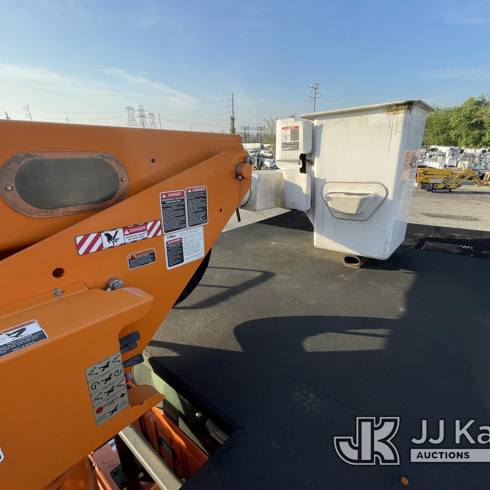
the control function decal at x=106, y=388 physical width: 9 cm
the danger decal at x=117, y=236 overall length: 23 cm
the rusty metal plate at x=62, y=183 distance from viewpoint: 81 cm
